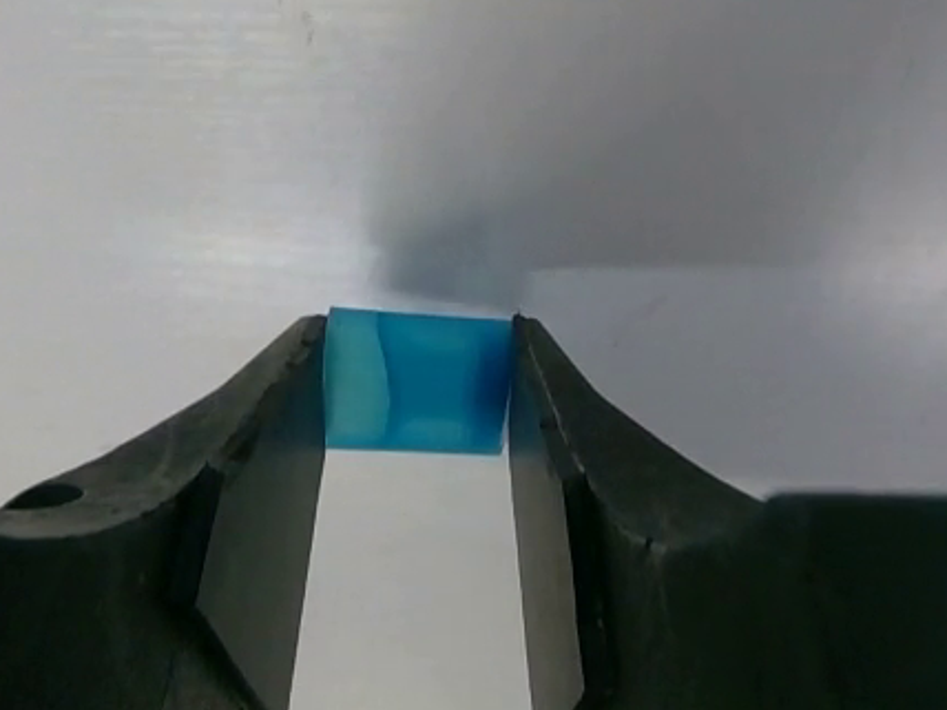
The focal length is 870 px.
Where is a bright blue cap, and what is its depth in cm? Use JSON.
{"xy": [414, 381], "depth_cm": 13.9}
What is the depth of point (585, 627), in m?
0.062
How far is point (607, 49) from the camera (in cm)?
14.1
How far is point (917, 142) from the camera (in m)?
0.141
